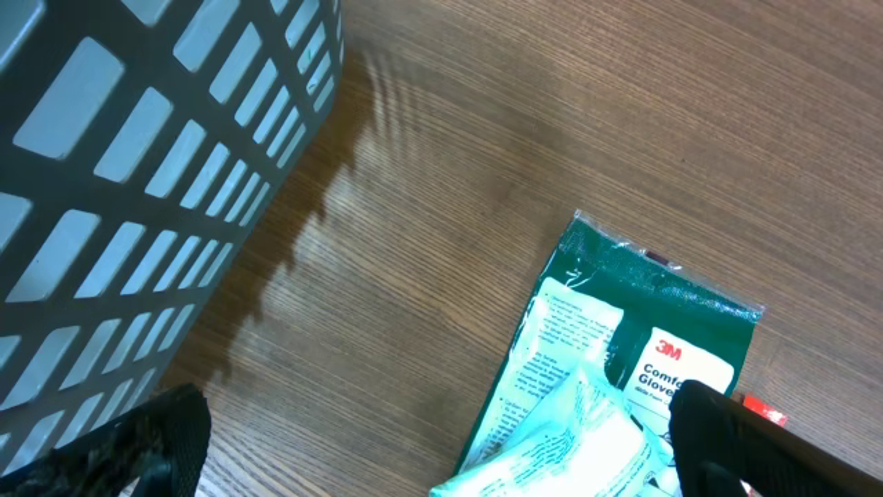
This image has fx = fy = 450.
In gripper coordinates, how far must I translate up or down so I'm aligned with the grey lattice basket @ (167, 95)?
2.2 inches up
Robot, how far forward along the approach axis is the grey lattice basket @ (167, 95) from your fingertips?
2.2 inches
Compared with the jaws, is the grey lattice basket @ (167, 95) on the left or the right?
left
